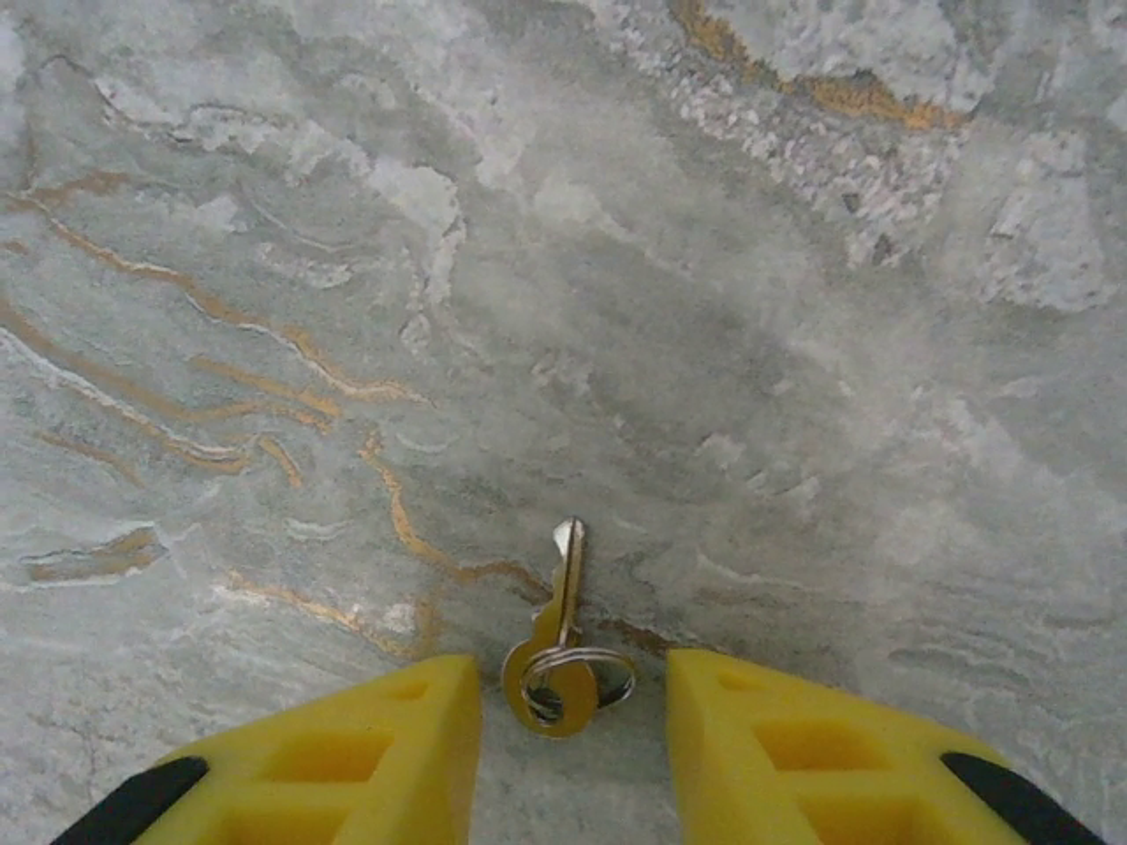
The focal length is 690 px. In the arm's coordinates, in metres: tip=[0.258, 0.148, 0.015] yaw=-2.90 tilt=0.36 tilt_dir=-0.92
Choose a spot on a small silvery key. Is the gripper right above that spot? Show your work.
Small silvery key: pixel (560, 620)
Going straight down, the gripper lands at: (574, 682)
Error right in the picture ≈ -0.002 m
Error up in the picture ≈ 0.009 m
Picture right, in the arm's axes = (cos(yaw), sin(yaw)) = (cos(-2.90), sin(-2.90)) = (-0.971, -0.239)
Picture up, in the arm's axes = (-sin(yaw), cos(yaw)) = (0.239, -0.971)
Move = error right * picture right + error up * picture up = -0.002 * (-0.971, -0.239) + 0.009 * (0.239, -0.971) = (0.004, -0.008) m
New position = tip + move = (0.258, 0.148) + (0.004, -0.008) = (0.262, 0.140) m
Distance to move = sqrt(0.004^2 + (-0.008)^2) = 0.009 m
Lined up (within 0.02 m)? 0.009 < 0.02, so yes
